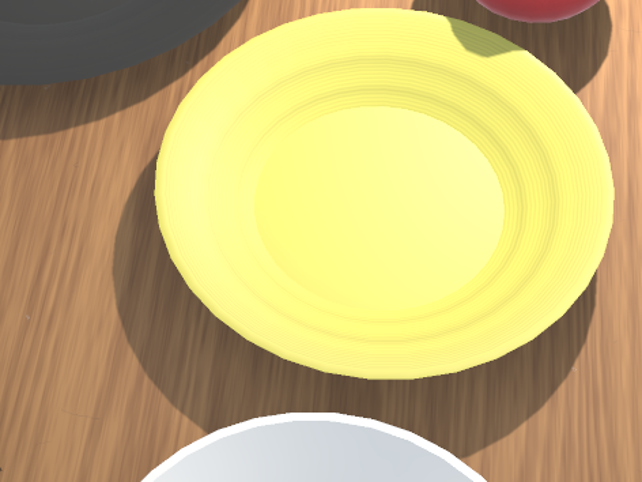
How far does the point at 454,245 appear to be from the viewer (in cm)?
46.4

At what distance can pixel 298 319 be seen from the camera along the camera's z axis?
1.433 feet

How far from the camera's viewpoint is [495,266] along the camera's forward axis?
45.7cm

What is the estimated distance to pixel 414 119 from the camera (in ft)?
1.626

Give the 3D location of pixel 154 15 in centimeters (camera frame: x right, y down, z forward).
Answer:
(-6.9, -9.4, 51.5)

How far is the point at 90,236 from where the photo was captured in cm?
46.9

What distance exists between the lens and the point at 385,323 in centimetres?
44.1

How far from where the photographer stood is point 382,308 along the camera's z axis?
44.9cm

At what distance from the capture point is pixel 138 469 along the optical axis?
0.418m

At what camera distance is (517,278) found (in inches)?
17.66
